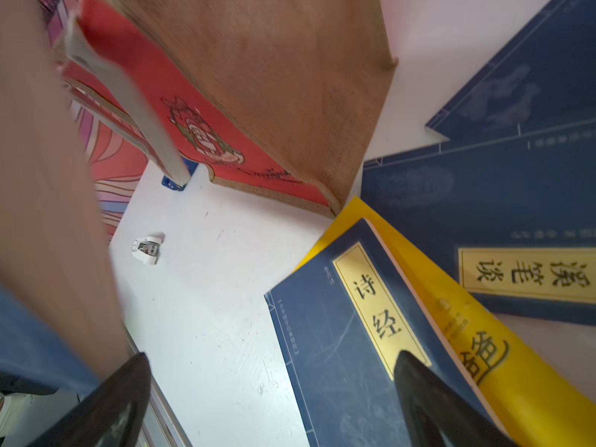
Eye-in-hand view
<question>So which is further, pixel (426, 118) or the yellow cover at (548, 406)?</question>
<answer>pixel (426, 118)</answer>
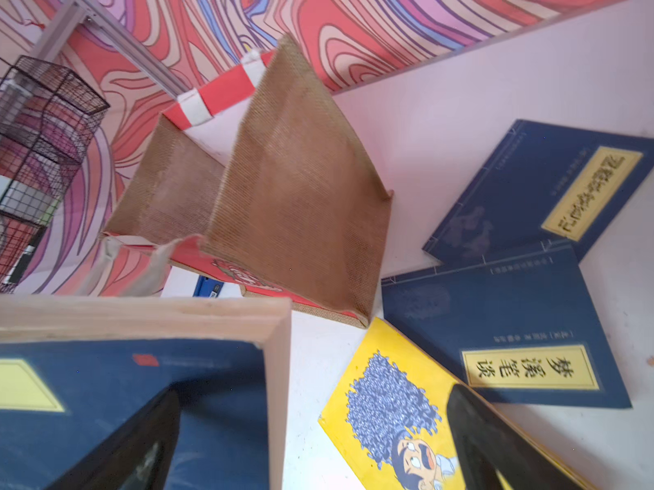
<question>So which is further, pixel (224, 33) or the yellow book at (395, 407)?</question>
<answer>pixel (224, 33)</answer>
